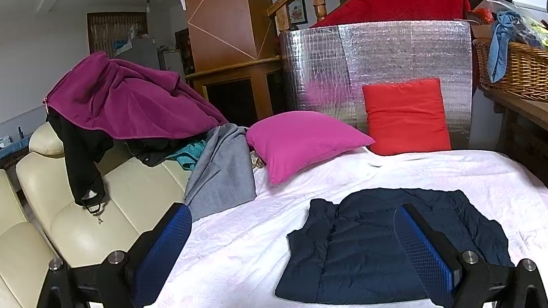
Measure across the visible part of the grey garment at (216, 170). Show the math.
Real size: about 25.5 cm
Opposite edges: (187, 181), (251, 158)
Apparent size = sqrt((251 - 187)^2 + (181 - 158)^2) = 68 px
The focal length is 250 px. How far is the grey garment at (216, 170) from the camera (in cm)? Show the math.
Distance from the camera = focal length * real size / apparent size = 250 * 25.5 / 68 = 93.8 cm
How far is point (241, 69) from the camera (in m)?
1.122
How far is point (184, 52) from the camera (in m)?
4.184
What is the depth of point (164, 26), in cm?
404.2
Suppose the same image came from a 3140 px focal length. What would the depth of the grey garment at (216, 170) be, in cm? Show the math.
Distance from the camera = focal length * real size / apparent size = 3140 * 25.5 / 68 = 1177.5 cm
